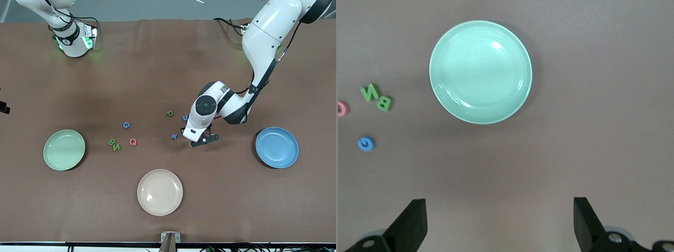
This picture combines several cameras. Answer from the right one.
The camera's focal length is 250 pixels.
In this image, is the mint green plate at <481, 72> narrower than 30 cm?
yes
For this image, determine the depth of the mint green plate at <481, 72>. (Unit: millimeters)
498 mm
